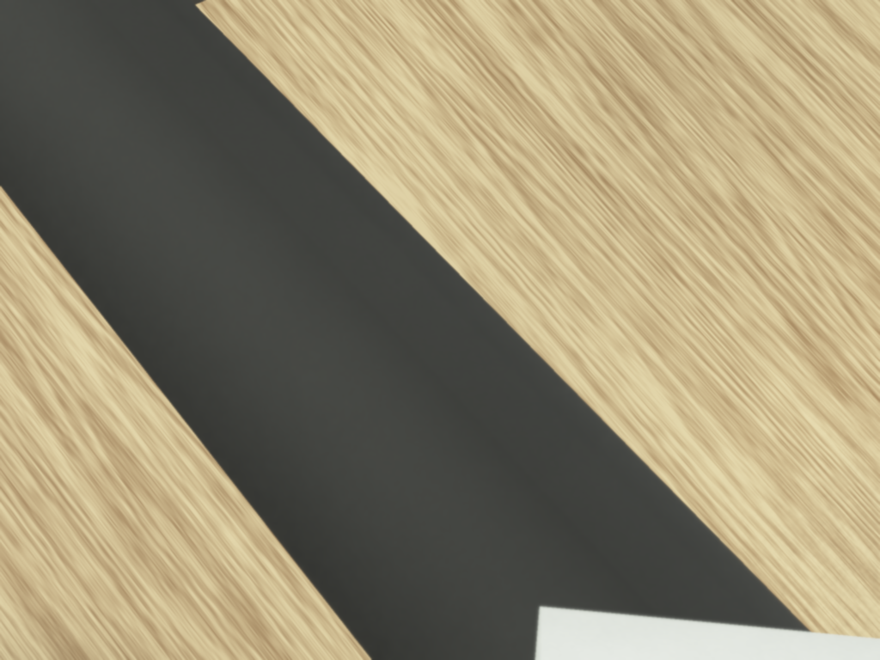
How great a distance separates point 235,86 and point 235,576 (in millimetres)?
307

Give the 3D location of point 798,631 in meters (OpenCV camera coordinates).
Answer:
(0.048, 0.040, 0.264)

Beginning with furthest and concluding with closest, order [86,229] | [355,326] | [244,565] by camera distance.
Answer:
[244,565] → [86,229] → [355,326]

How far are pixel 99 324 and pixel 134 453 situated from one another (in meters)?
0.047

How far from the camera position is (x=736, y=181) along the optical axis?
2.231ft

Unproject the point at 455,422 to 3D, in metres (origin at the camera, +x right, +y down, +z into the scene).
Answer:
(0.002, 0.013, 0.291)

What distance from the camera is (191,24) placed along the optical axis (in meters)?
0.364

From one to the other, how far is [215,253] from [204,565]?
0.323 m

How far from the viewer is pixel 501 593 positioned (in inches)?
10.78

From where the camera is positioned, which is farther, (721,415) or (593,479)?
(721,415)

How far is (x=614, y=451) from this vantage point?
0.962ft

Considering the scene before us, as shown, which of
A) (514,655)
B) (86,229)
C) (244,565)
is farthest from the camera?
(244,565)

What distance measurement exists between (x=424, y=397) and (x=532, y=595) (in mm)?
38

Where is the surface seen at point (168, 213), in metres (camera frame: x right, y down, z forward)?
(-0.045, -0.019, 0.329)

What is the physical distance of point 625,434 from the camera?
2.122 ft

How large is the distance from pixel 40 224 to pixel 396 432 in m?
0.101

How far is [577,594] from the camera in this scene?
0.885 ft

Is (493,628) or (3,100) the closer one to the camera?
(493,628)

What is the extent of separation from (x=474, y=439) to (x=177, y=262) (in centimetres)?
6.6

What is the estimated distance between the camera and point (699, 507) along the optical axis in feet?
2.094

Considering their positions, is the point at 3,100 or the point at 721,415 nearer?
the point at 3,100

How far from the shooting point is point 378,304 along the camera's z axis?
1.007ft

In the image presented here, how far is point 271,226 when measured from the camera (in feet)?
1.052
